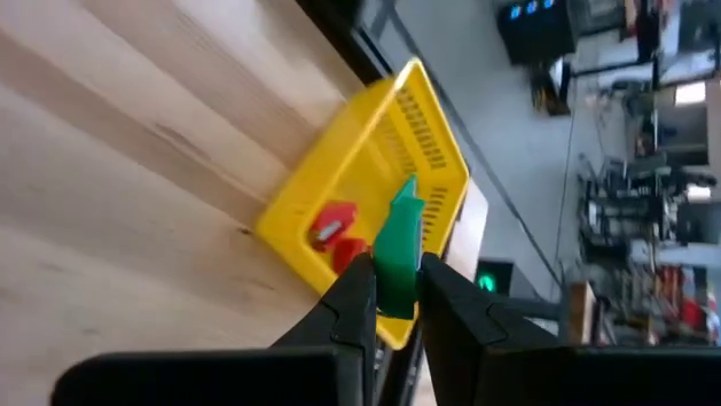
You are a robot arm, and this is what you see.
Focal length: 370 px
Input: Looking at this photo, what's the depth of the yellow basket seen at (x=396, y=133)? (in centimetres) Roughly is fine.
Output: roughly 30 cm
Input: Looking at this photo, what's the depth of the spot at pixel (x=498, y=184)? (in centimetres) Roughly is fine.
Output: roughly 271 cm
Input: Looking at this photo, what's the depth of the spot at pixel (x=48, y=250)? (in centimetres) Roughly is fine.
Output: roughly 15 cm
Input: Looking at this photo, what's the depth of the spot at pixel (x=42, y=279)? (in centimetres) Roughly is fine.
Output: roughly 14 cm
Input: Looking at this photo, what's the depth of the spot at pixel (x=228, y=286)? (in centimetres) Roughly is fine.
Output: roughly 20 cm
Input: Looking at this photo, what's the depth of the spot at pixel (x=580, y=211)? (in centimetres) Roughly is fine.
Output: roughly 368 cm
